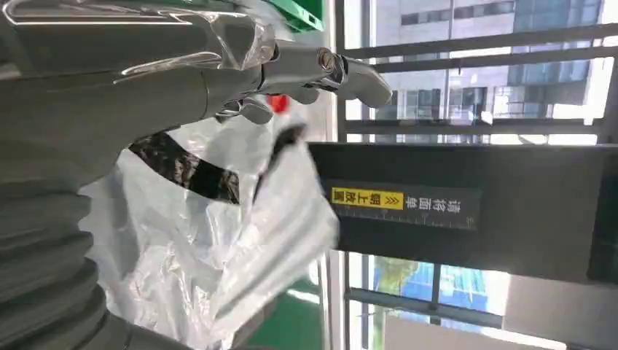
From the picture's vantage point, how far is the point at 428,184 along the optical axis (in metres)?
0.354

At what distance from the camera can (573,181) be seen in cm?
30.1

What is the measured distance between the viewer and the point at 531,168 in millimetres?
313

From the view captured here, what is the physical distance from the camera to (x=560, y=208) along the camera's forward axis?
0.308 m

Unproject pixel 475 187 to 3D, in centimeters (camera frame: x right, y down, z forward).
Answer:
(17.8, 1.1, 33.5)

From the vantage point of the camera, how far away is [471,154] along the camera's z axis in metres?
0.332

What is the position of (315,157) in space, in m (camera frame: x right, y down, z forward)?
(0.010, -0.026, 0.412)

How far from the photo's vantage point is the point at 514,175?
1.047ft

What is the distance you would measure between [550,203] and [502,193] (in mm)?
43

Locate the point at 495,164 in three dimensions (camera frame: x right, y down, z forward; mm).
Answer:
(193, -13, 325)

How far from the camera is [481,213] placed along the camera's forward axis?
33.7 cm

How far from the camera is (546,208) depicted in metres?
0.313

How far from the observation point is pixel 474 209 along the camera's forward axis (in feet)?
1.113
